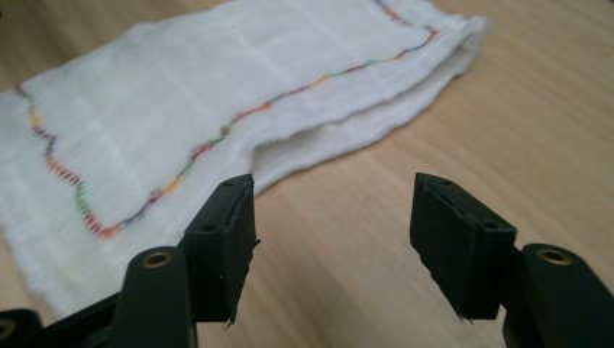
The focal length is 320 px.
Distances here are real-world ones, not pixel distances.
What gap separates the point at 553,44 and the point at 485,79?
78 millimetres

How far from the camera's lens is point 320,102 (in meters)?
0.19

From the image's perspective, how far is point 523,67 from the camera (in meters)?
0.22

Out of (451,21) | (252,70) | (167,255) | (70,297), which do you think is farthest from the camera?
(451,21)

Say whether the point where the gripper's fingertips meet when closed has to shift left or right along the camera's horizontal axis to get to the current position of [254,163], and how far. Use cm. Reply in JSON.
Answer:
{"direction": "left", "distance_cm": 3.6}

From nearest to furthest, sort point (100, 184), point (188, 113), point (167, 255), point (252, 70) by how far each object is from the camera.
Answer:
point (167, 255), point (100, 184), point (188, 113), point (252, 70)

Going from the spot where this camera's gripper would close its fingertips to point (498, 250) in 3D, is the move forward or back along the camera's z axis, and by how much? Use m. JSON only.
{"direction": "back", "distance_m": 0.047}

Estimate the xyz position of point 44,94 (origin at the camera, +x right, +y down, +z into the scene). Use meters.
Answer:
(-0.147, -0.044, 0.175)

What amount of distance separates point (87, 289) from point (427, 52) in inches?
8.92

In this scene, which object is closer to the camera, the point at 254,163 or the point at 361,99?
the point at 254,163

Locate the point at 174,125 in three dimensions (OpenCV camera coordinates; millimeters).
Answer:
(-72, -26, 171)

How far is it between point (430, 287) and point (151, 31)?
226 millimetres

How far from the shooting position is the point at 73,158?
15.6 cm

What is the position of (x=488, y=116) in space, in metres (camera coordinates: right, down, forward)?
(0.112, -0.035, 0.193)

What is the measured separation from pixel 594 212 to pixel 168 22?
279 mm

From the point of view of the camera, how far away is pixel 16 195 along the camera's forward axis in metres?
0.14

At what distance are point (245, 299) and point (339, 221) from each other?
55 mm

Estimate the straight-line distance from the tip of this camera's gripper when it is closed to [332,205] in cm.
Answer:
4.4

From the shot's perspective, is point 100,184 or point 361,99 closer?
point 100,184

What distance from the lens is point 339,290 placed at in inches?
5.33

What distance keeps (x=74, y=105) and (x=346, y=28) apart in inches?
7.02

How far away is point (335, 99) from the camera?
0.19m

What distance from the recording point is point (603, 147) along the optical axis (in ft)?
0.62

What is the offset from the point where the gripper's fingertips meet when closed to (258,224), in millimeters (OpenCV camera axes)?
(-31, 17, 35)

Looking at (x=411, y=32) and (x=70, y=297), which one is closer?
(x=70, y=297)

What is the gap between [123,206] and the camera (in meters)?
0.15

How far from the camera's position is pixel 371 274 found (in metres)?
0.14
